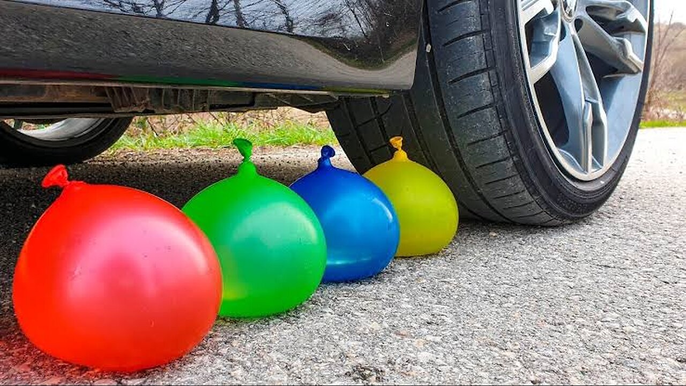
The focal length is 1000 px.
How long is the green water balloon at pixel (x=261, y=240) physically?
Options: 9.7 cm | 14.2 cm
14.2 cm

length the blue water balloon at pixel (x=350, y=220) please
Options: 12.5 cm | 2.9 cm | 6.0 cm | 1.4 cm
12.5 cm

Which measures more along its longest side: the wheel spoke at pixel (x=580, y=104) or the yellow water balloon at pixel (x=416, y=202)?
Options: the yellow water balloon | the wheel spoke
the wheel spoke

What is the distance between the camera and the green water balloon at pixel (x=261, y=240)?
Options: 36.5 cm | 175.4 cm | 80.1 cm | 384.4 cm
80.1 cm

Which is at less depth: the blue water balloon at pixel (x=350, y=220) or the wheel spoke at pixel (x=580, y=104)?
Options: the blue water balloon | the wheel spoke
the blue water balloon

